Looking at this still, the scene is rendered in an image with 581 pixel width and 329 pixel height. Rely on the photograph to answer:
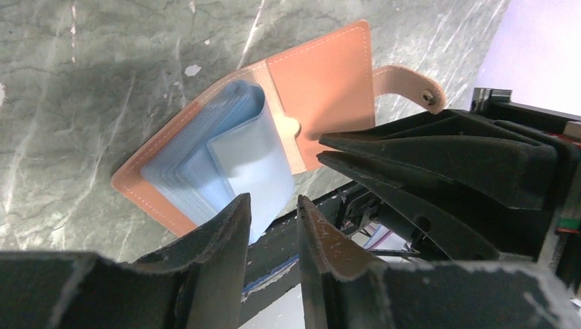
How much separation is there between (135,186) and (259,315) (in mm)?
239

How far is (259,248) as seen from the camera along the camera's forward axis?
0.276 meters

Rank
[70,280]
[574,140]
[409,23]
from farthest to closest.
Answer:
[409,23], [574,140], [70,280]

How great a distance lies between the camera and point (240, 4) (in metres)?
0.155

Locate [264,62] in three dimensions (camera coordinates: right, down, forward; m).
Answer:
(-0.014, -0.054, 0.166)

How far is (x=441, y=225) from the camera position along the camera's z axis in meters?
0.141

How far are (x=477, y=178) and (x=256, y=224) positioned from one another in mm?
130

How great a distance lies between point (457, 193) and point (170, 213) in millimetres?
150

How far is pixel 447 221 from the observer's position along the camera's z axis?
0.138m

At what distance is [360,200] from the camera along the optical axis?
37.1 cm

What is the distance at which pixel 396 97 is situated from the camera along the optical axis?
1.087 ft

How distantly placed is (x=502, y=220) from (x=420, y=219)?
0.112ft

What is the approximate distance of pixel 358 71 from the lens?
0.182 metres

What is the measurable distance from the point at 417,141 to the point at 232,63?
0.103m

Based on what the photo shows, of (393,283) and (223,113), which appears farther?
(223,113)

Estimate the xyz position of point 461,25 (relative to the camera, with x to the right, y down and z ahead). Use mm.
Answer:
(202, -164, 367)

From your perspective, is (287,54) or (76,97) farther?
(287,54)

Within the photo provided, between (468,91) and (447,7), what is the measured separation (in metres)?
0.246

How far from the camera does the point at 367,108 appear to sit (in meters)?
0.201

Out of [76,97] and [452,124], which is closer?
[76,97]

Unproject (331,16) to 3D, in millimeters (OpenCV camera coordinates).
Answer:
(27, -98, 205)

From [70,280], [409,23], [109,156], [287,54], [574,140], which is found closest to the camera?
[70,280]

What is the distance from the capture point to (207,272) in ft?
0.232
